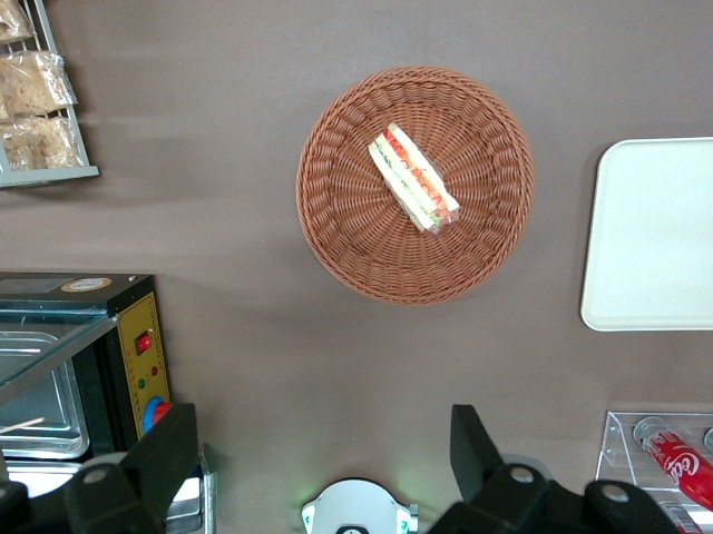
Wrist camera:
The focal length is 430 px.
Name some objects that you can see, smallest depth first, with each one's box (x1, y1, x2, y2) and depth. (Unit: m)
1. wrapped sandwich: [369, 123, 460, 235], 0.481 m
2. bagged bread: [0, 51, 76, 121], 0.535 m
3. black toaster oven: [0, 273, 215, 533], 0.547 m
4. bagged bread: [0, 117, 86, 170], 0.549 m
5. gray wire rack: [0, 0, 99, 188], 0.551 m
6. red soda bottle: [633, 416, 713, 511], 0.579 m
7. white rectangular tray: [582, 138, 713, 330], 0.591 m
8. brown wicker basket: [296, 67, 534, 305], 0.594 m
9. clear plastic tray: [0, 360, 89, 459], 0.610 m
10. clear plastic tray: [596, 412, 713, 533], 0.689 m

